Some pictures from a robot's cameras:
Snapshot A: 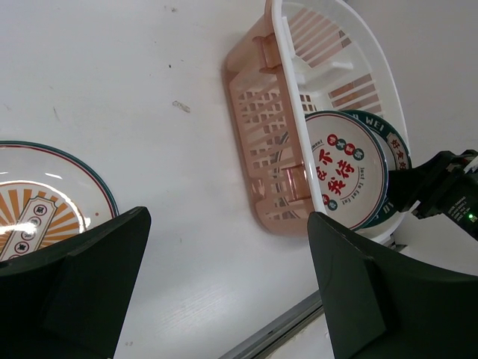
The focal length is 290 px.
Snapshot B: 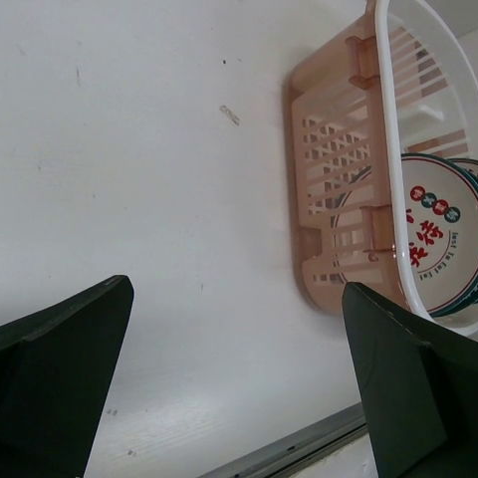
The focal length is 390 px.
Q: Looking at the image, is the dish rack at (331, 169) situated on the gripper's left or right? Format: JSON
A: {"result": "right"}
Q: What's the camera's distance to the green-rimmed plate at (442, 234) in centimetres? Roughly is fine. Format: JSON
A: {"result_cm": 45}
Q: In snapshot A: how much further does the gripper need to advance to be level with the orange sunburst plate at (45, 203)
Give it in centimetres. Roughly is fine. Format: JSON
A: {"result_cm": 10}
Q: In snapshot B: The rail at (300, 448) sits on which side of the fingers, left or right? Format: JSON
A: {"result": "right"}
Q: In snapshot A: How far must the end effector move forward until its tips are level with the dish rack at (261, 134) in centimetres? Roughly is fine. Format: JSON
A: {"result_cm": 26}
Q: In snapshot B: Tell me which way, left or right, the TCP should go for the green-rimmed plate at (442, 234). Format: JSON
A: {"result": "right"}
